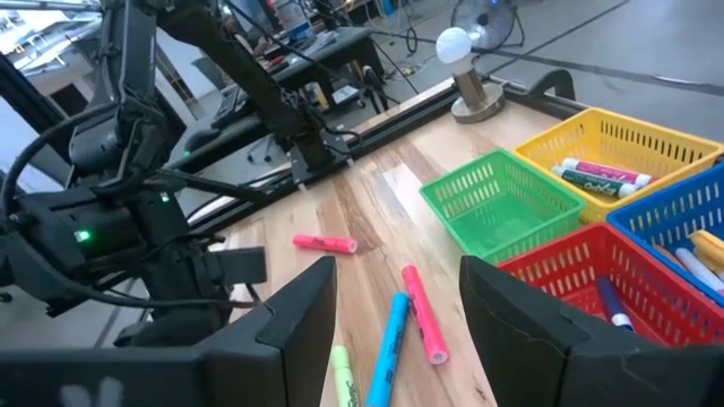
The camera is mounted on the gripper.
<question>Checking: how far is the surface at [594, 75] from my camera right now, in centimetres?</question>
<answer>~239.9 cm</answer>
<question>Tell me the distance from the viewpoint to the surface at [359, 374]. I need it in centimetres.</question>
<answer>~34.5 cm</answer>
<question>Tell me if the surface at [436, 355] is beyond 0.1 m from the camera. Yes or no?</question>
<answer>Yes</answer>
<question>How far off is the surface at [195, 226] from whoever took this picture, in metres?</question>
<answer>~0.774 m</answer>
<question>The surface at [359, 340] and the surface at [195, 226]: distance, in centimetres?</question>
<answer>~53.9 cm</answer>
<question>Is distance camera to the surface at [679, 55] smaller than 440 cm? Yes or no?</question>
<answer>Yes</answer>
